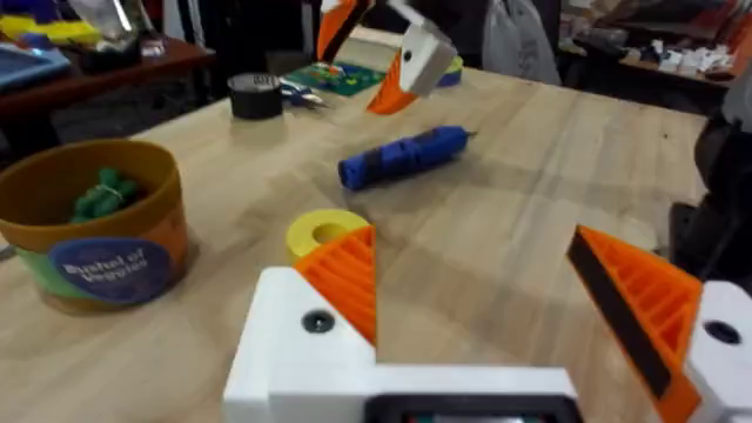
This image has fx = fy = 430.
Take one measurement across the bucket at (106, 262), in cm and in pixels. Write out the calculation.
Actual span ≈ 15.6 cm
Edge pixels: (81, 143), (104, 309)
Span in the image = √((104 - 81)² + (309 - 143)²) = 168 px
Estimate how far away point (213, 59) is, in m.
1.37
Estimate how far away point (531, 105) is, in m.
0.80
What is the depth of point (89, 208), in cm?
33.6
